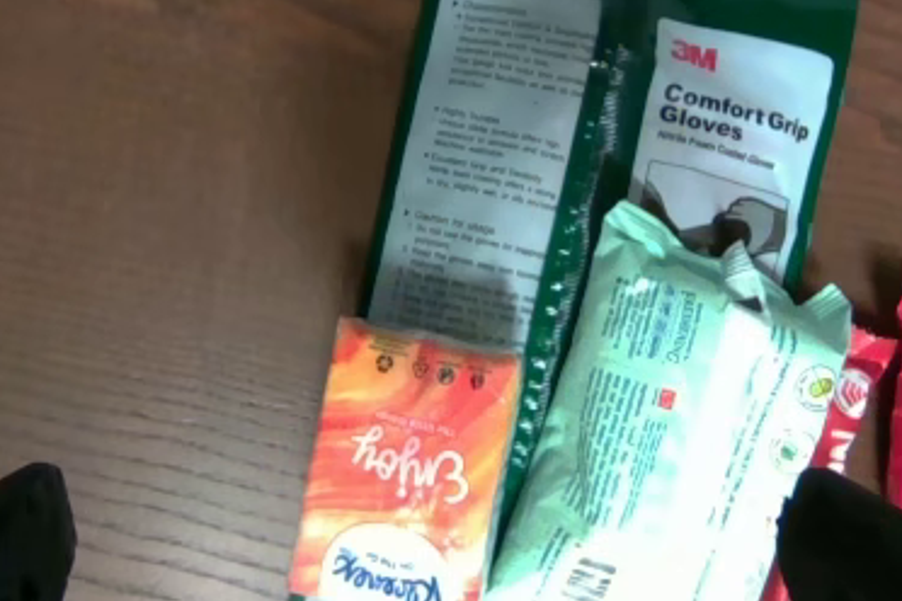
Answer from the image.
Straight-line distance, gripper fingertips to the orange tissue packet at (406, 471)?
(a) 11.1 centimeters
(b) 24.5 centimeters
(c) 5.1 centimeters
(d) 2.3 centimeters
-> a
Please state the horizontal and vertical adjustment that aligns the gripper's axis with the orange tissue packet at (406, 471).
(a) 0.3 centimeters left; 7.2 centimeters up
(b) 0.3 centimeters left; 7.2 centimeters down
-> b
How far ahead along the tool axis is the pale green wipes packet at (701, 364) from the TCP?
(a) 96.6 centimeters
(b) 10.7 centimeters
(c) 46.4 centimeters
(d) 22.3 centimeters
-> b
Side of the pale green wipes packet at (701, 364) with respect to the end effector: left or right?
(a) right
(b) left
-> a
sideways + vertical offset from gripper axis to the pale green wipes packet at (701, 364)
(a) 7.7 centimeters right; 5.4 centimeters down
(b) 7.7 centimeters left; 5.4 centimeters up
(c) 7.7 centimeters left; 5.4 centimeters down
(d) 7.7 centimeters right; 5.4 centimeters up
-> a
